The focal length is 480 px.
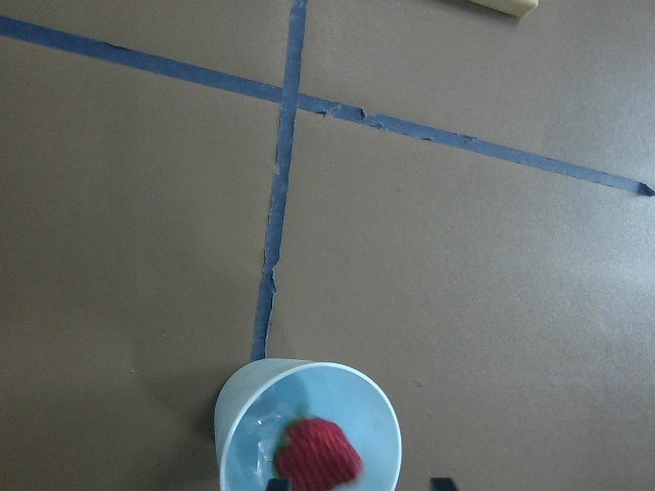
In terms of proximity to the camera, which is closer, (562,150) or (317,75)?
(317,75)

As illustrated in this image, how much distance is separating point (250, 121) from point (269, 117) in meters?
0.012

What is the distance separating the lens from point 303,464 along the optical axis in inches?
8.90

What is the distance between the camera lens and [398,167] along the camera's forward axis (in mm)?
310

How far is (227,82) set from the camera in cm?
27.3

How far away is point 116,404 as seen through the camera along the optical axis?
0.241 m

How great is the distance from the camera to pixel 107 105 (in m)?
0.249

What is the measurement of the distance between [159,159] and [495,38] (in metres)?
0.255

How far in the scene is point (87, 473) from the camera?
0.234m

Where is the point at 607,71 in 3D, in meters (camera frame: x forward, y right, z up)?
(0.388, 0.229, 0.145)

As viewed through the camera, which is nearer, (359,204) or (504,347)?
(359,204)

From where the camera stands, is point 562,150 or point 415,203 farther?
point 562,150

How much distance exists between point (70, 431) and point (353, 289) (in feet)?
0.548

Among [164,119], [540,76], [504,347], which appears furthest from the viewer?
[540,76]

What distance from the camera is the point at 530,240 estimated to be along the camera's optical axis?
34.6 centimetres

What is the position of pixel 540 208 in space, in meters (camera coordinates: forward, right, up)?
(0.352, 0.157, 0.030)

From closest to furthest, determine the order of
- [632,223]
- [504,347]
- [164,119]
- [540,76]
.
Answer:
1. [164,119]
2. [504,347]
3. [540,76]
4. [632,223]

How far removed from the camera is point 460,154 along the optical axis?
0.328 m

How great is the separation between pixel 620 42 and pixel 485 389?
311mm

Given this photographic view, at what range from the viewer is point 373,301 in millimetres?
297

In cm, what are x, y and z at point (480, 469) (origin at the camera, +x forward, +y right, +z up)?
(31.7, 10.2, -14.7)

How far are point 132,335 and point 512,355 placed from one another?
0.811ft

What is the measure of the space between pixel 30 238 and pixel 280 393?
0.491 ft
